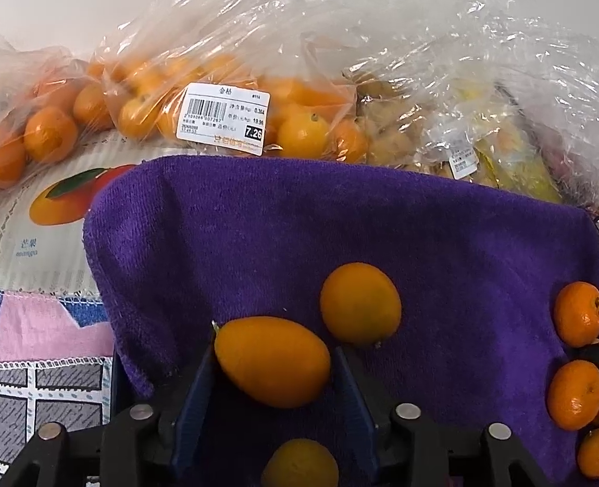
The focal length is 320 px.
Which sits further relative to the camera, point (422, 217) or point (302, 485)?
point (422, 217)

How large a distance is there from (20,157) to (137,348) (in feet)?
0.567

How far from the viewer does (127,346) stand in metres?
0.081

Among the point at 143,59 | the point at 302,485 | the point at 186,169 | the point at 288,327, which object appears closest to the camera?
the point at 302,485

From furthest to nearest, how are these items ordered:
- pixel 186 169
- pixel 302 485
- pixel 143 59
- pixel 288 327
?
pixel 143 59
pixel 186 169
pixel 288 327
pixel 302 485

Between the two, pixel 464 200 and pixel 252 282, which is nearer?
pixel 252 282

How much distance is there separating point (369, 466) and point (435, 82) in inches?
8.63

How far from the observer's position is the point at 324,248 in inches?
6.05

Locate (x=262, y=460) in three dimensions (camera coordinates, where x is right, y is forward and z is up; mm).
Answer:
(-13, 100, -81)

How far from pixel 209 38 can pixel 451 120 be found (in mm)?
162

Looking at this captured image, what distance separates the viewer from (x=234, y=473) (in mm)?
95

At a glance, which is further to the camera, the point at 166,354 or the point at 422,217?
the point at 422,217

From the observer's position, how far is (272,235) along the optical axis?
0.146 m

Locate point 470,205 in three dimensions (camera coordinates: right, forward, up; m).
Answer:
(0.100, 0.169, 0.024)

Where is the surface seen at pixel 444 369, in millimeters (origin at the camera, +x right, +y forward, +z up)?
(71, 135, -59)

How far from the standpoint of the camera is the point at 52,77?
154mm

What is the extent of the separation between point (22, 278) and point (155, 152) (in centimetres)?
11.1

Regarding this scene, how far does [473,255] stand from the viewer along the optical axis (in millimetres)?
176

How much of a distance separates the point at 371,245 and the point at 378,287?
45mm

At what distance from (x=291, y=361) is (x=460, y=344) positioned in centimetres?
9.7

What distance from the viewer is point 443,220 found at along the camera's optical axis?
0.556 feet

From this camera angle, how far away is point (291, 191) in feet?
0.473

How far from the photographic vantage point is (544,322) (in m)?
0.162
